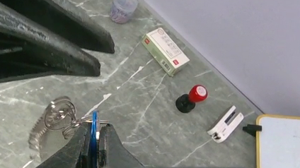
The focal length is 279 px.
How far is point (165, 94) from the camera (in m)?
0.645
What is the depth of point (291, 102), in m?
0.669
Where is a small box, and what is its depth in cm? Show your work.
Position in the image: (166, 51)
Endpoints: (148, 32), (179, 68)
Size in the image = √((179 − 148)² + (68 − 32)²) = 48 px
Real size ≈ 11.3 cm
Depth = focal length × real size / size in the image = 279 × 11.3 / 48 = 65.7 cm
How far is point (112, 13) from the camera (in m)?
0.686
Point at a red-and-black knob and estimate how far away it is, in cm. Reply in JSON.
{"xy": [192, 98], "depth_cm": 59.5}
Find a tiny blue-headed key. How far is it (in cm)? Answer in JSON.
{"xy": [93, 128], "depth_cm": 14.0}
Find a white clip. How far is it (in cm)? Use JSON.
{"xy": [225, 123], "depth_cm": 62.5}
